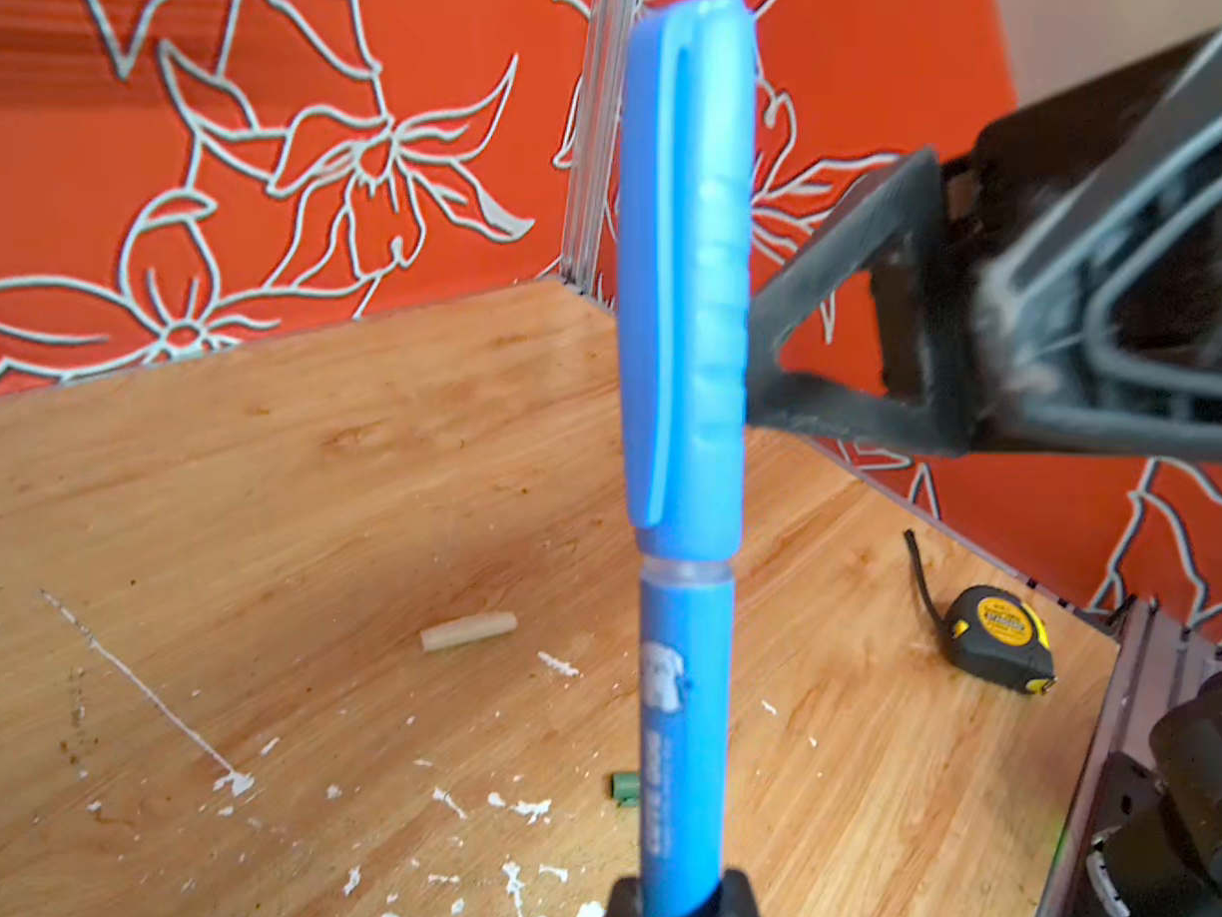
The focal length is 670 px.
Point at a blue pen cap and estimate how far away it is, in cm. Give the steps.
Location: (695, 44)
Endpoints: (618, 274), (749, 278)
Size in the image = √((749 - 618)² + (278 - 274)²) = 131 px
Real size ≈ 1.4 cm
Depth = focal length · real size / size in the image = 670 · 1.4 / 131 = 7.2 cm
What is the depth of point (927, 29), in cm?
57.0
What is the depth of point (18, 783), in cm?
31.1
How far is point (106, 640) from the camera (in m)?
0.370
